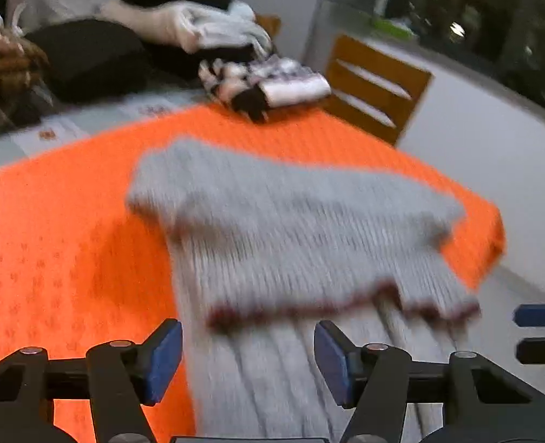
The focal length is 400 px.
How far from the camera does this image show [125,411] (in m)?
0.067

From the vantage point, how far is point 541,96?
62.07 inches

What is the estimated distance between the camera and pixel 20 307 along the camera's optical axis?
0.841ft

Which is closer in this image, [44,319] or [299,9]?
[44,319]

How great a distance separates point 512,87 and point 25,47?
6.485 feet

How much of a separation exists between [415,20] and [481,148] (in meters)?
0.725

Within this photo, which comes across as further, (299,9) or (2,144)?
(299,9)

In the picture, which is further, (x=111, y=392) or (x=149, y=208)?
(x=149, y=208)

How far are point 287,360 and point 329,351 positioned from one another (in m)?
0.132

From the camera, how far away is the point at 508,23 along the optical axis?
1.548 metres

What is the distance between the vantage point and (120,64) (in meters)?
0.567

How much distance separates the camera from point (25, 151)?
1.430ft

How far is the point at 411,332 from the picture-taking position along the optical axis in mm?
278

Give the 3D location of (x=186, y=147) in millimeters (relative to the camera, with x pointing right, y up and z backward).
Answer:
(-75, 66, -350)

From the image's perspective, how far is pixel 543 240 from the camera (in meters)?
1.741

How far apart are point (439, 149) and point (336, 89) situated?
30.55 inches

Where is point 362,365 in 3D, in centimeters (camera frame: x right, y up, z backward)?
(2.3, -3.6, -9.6)

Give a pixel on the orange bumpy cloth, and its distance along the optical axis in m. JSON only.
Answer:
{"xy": [12, 243], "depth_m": 0.305}
